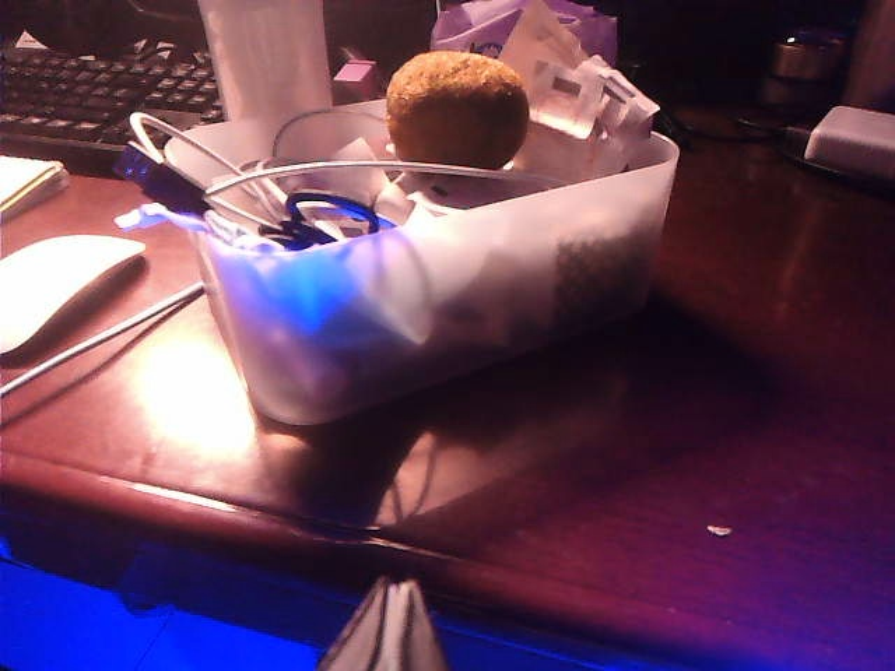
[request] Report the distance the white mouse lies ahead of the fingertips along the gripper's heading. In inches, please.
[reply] Approx. 9.8 inches.
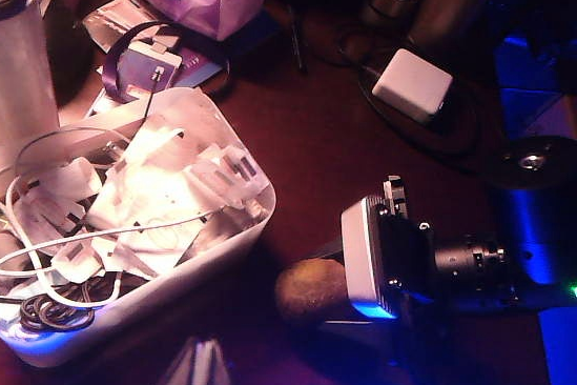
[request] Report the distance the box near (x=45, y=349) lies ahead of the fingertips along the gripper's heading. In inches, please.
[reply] Approx. 5.9 inches.
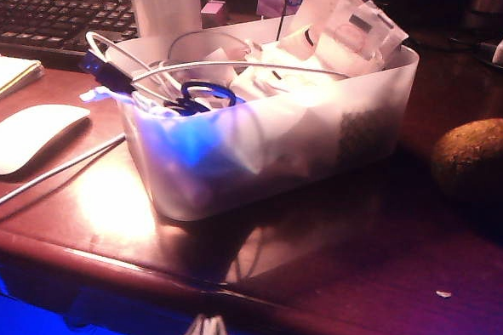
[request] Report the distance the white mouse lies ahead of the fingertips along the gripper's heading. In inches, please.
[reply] Approx. 9.5 inches.
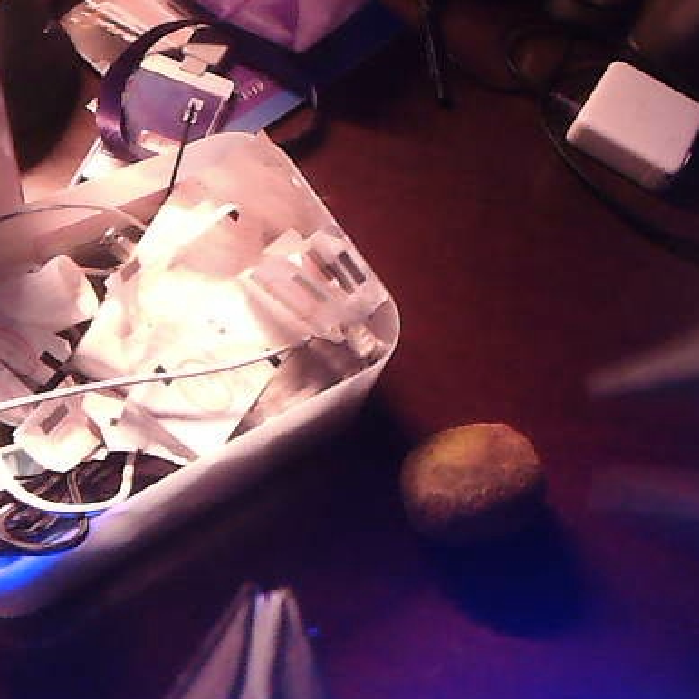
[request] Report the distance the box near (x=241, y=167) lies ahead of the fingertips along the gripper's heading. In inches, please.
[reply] Approx. 12.6 inches.
